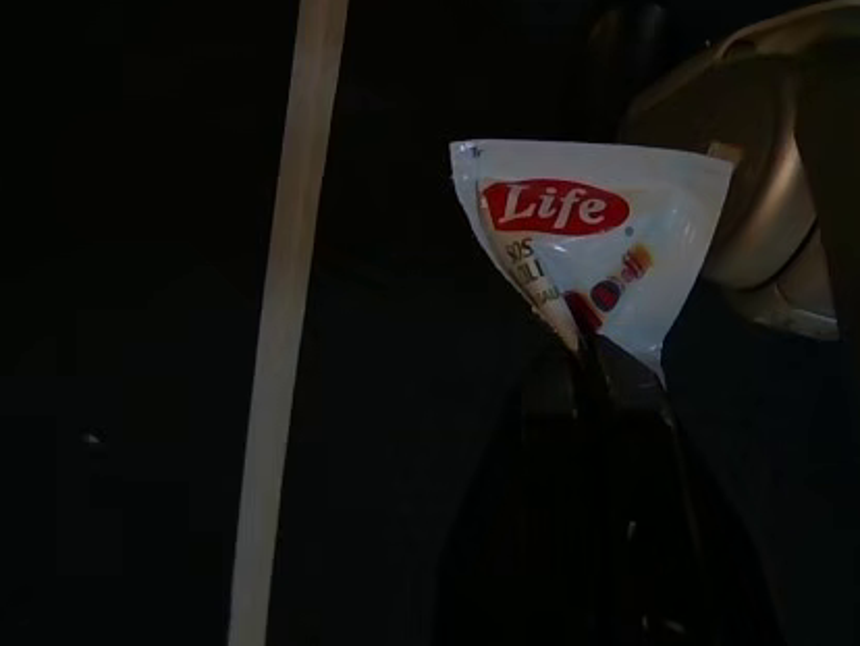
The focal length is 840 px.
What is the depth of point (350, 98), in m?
0.63
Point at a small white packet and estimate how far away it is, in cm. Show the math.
Location: (597, 229)
Opposite edges: (461, 204), (698, 269)
Size in pixels = sqrt((698 - 461)^2 + (269 - 204)^2) = 246 px
Actual size ≈ 3.4 cm
Distance from the camera = focal length * actual size / size in pixels = 840 * 3.4 / 246 = 11.6 cm
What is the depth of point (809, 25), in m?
0.25
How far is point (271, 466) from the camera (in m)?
0.68
